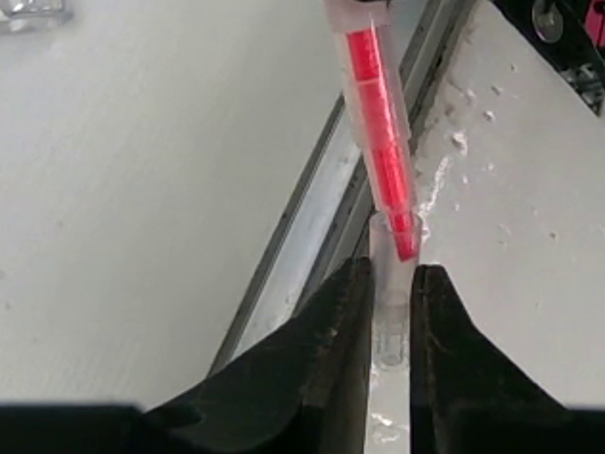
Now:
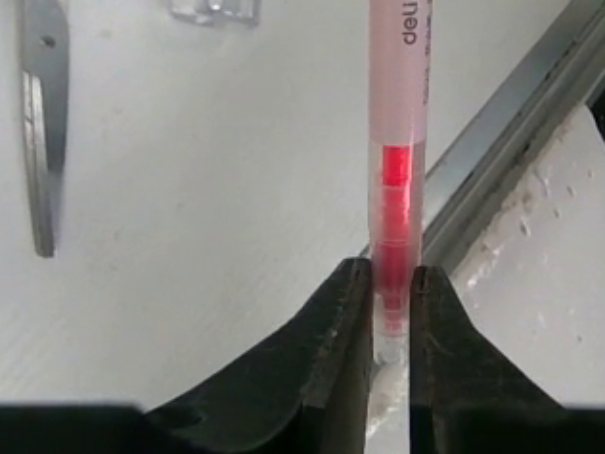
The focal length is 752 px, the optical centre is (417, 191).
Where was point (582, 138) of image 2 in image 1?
[492, 33]
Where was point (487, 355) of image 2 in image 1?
on the gripper
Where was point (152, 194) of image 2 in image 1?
[25, 222]
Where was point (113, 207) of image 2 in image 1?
out of view
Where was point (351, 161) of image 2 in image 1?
[240, 127]
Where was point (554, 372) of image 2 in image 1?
[537, 277]
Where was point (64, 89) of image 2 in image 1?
out of view
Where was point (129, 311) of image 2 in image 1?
[42, 346]
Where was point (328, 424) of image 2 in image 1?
on the gripper
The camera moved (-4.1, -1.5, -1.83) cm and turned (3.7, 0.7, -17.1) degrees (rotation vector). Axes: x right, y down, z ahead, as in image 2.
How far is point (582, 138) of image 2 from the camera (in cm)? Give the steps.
Match in image 1: (492, 33)
Lens distortion: small
With the camera's turn undone = (492, 33) rotated by (-3.7, -0.7, 17.1) degrees = (518, 110)
Disparity in x = 518 - 582 = -64 px
Pixels from centre = 518 - 417 = 101 px
Depth = (focal length * move right - pixels from centre * move ahead) / disparity = (752 * (-4.1) - 101 * (-1.83)) / (-64) = (-3083.2 - (-184.83)) / (-64) = -2898.37 / (-64) = 45.3 cm
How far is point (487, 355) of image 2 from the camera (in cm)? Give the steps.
Match in image 1: it moves with the camera, so can't triangulate
Depth by eye ~ 9.7 cm
